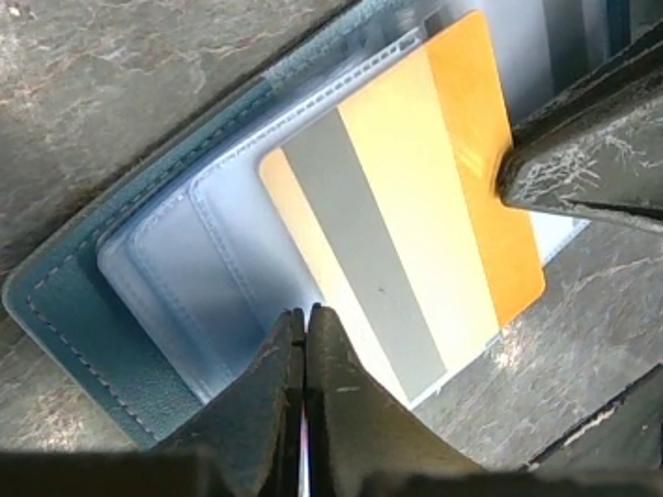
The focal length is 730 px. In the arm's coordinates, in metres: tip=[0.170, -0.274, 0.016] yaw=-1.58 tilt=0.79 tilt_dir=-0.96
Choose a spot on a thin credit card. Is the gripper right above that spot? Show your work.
Thin credit card: at (404, 232)
Going straight down, the gripper lands at: (272, 309)
Gap right in the image ≈ 0.027 m
Gap up in the image ≈ 0.014 m
Image right, in the arm's axes = (cos(yaw), sin(yaw)) = (cos(-1.58), sin(-1.58)) = (-0.009, -1.000)
Image up, in the arm's axes = (-sin(yaw), cos(yaw)) = (1.000, -0.009)
Move = gap right * image right + gap up * image up = 0.027 * (-0.009, -1.000) + 0.014 * (1.000, -0.009) = (0.014, -0.027) m
Goal = tip + move = (0.170, -0.274) + (0.014, -0.027) = (0.184, -0.301) m
Length of the move = sqrt(0.014^2 + (-0.027)^2) = 0.030 m
Lined up (within 0.02 m)? 0.030 >= 0.02, so no
